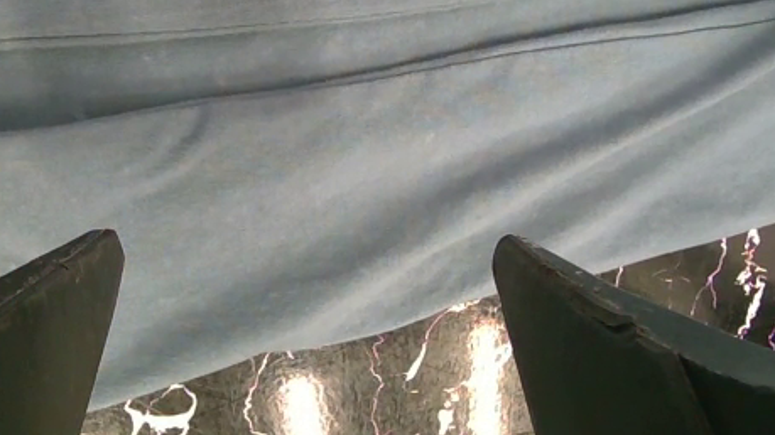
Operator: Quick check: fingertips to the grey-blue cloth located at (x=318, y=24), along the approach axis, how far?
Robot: 9.3 cm
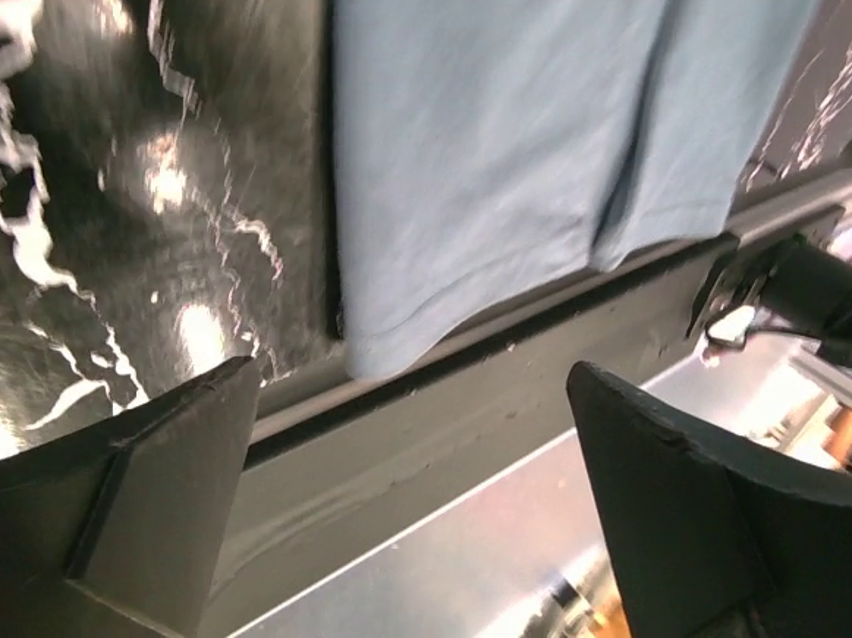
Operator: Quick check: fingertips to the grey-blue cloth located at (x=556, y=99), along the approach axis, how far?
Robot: 10.7 cm
